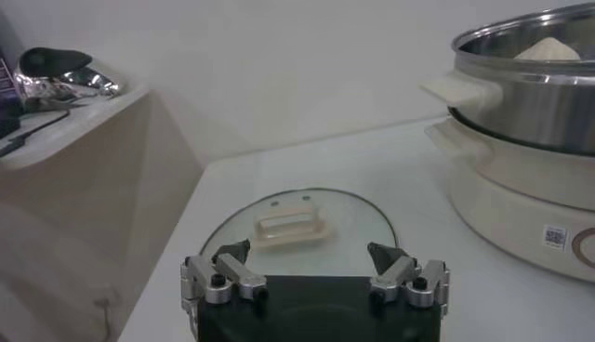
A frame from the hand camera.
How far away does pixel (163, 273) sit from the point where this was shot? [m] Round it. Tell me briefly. From where the picture was taken, pixel (163, 273) is about 0.44 meters away.
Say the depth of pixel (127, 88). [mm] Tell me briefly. From the viewpoint of this photo, pixel (127, 88) is 634 millimeters away.
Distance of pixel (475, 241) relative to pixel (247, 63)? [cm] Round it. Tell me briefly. distance from pixel (247, 63) to pixel (475, 241) is roughly 52 centimeters
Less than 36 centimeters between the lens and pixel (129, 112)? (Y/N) N
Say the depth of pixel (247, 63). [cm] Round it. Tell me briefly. From the viewpoint of this photo, pixel (247, 63) is 64 centimeters away.
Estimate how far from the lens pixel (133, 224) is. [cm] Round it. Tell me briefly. Pixel (133, 224) lies at roughly 86 centimeters from the camera.
